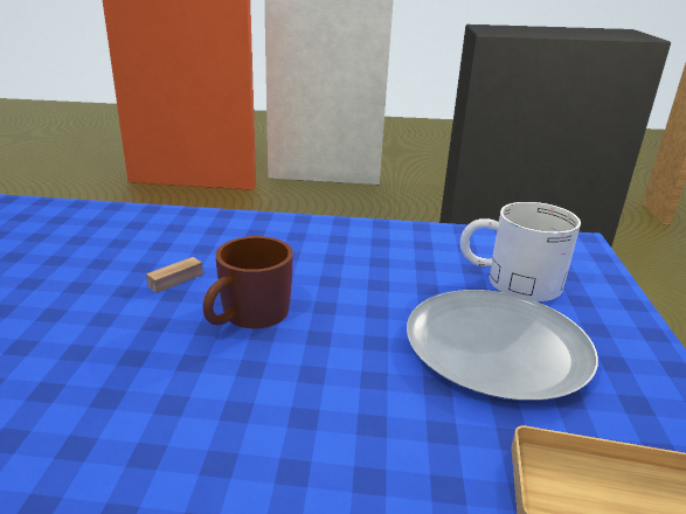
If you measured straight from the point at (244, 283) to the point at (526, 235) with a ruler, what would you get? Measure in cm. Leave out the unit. 29.8
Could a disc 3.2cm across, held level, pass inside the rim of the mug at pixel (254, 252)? yes
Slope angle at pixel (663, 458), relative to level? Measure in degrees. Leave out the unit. 90
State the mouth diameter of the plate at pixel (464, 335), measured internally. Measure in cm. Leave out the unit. 17.2
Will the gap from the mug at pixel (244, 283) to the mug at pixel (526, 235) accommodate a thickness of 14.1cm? yes
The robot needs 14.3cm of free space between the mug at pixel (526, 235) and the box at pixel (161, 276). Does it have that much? yes
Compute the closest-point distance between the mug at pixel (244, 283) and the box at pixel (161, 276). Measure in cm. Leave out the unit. 6.3
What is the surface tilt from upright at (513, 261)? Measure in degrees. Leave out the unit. 0
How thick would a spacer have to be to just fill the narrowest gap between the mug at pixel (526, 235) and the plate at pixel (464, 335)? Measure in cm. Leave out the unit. 1.7
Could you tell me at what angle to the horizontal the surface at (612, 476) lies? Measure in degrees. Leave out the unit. 0
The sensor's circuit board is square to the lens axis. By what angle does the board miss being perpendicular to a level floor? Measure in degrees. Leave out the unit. 28
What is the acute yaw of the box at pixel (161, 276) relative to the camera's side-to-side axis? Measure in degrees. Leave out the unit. 46
